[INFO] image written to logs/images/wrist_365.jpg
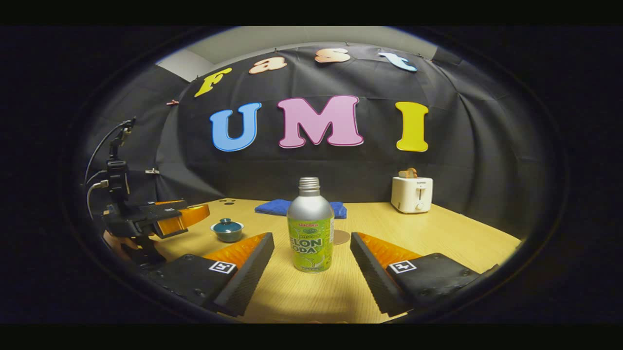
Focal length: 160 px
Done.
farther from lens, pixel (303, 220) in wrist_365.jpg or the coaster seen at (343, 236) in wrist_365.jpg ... the coaster seen at (343, 236) in wrist_365.jpg
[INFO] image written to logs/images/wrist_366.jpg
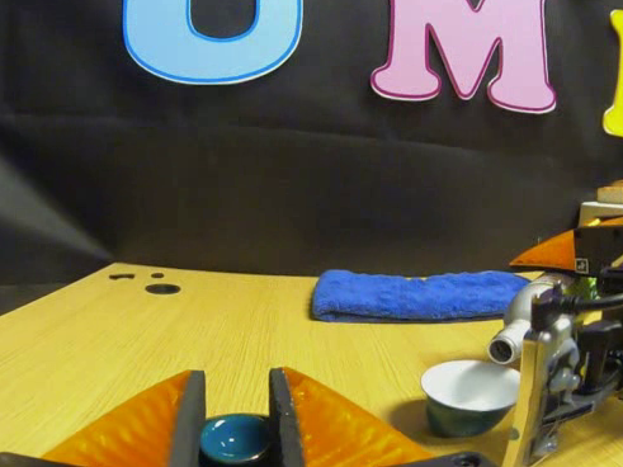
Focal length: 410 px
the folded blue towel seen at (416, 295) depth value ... 563 millimetres
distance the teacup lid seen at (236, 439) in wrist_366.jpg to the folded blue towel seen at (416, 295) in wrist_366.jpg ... 484 millimetres
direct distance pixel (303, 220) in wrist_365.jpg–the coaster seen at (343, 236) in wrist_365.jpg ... 220 millimetres
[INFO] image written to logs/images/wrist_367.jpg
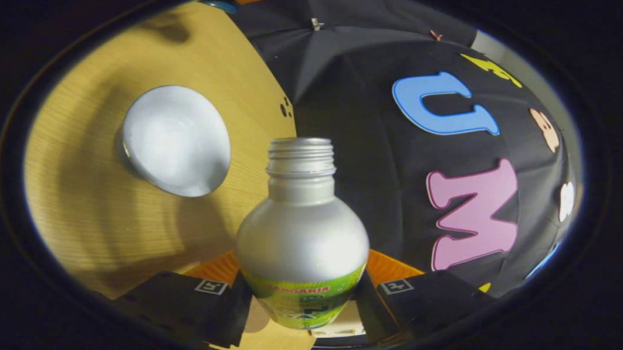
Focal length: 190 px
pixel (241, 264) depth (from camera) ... 80 millimetres
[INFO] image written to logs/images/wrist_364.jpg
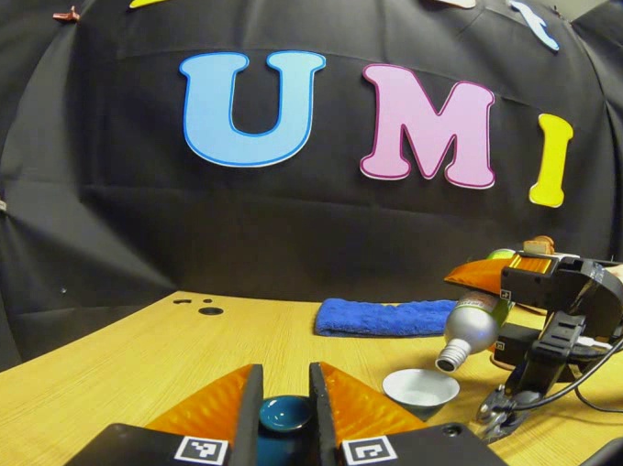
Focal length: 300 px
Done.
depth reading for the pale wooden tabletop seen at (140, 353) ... 334 millimetres
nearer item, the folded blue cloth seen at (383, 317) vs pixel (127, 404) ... pixel (127, 404)
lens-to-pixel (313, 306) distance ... 693 millimetres
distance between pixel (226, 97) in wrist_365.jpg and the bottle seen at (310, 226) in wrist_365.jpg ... 863 millimetres
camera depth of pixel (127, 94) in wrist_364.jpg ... 553 millimetres
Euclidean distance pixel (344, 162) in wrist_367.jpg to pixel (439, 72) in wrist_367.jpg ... 458 millimetres
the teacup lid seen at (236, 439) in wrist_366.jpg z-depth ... 111 millimetres
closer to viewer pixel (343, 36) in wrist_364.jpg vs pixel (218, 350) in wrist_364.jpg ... pixel (218, 350) in wrist_364.jpg
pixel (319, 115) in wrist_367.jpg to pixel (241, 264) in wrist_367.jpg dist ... 522 millimetres
